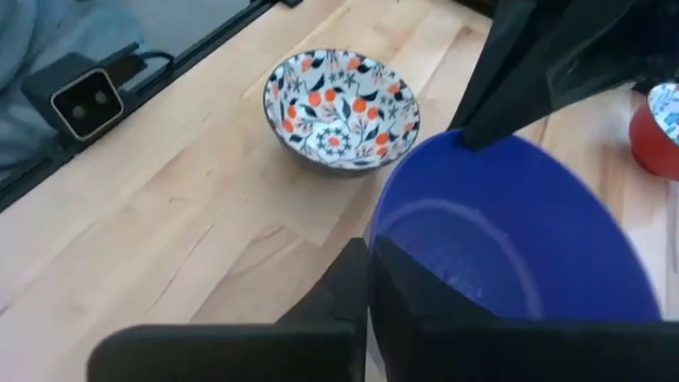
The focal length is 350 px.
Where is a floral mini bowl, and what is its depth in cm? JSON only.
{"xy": [341, 104], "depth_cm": 31.0}
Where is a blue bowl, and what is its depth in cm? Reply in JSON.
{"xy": [489, 212], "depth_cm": 15.8}
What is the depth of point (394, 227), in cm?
14.3
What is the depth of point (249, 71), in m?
0.335
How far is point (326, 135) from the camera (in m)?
0.301
